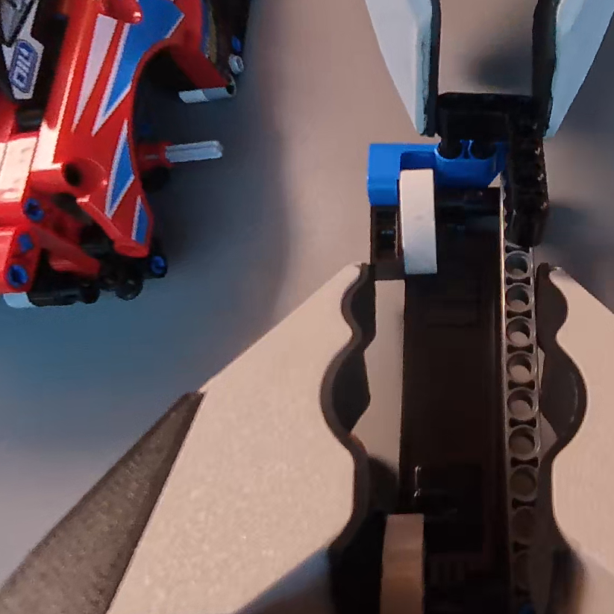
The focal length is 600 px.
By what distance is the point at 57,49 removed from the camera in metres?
0.171

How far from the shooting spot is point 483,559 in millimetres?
119

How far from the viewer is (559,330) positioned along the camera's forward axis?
101 mm

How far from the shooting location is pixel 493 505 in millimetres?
124

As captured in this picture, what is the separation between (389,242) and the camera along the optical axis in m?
0.151

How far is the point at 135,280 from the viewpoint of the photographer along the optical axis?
0.172m

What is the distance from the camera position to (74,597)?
0.072 meters

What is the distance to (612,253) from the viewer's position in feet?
0.463

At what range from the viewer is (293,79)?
0.660ft
